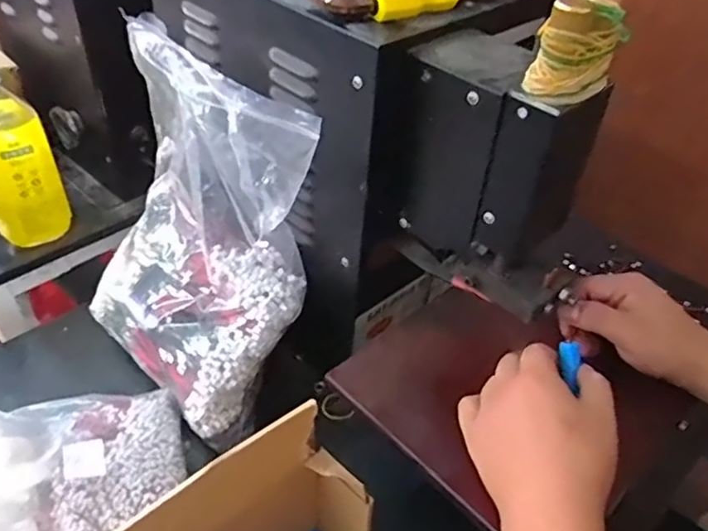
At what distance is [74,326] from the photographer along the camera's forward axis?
685mm

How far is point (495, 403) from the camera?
434 millimetres

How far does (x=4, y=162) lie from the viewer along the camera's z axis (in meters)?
0.654

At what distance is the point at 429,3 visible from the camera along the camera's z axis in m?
0.431

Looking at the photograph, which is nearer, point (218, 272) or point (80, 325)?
point (218, 272)

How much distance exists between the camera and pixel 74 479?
0.505 meters

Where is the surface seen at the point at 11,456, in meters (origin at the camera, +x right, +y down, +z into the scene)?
(-0.290, 0.161, 0.517)

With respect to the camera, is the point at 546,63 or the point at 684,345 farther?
the point at 684,345

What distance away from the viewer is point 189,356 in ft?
1.820

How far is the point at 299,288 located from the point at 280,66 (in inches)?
7.83

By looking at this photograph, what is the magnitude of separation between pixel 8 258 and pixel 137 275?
0.229 m

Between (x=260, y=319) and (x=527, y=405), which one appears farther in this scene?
(x=260, y=319)

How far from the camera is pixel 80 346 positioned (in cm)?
66.9

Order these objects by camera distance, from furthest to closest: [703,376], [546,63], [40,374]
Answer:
[40,374], [703,376], [546,63]

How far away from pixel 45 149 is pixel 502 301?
525 mm

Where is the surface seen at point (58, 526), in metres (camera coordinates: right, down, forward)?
(-0.237, 0.209, 0.491)

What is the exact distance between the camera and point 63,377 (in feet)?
2.112

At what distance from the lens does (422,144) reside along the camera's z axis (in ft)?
1.488

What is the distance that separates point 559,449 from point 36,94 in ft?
2.799

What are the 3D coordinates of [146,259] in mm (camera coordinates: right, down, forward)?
(-206, -6, 607)

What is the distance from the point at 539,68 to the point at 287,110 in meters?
0.195

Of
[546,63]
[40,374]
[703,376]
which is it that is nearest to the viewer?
[546,63]

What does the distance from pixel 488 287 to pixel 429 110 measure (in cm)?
14.4
